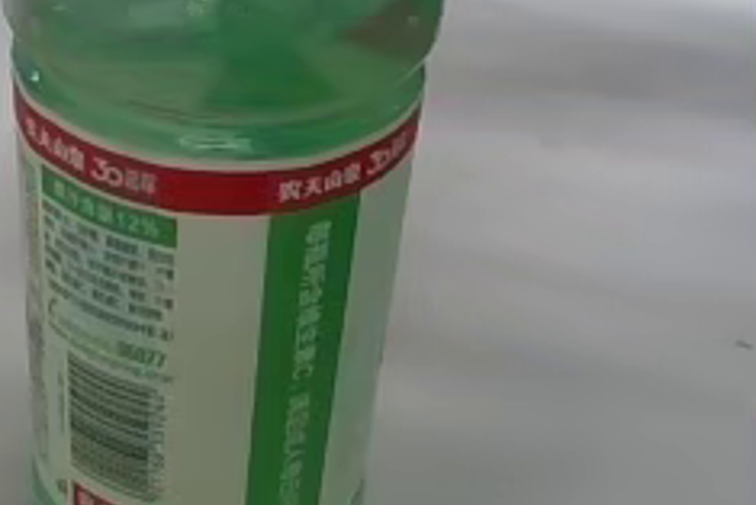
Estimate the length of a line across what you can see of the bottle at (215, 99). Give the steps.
True size: about 5.8 cm
Edges: (17, 99), (419, 99)
Apparent size = 419 - 17 = 402 px
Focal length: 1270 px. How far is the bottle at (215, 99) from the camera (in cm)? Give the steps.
Distance from the camera = focal length * true size / apparent size = 1270 * 5.8 / 402 = 18.3 cm
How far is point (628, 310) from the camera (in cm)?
30.6
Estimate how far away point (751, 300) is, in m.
0.310
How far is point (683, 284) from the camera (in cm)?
31.4
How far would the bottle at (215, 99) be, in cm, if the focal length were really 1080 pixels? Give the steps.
Distance from the camera = focal length * true size / apparent size = 1080 * 5.8 / 402 = 15.6 cm
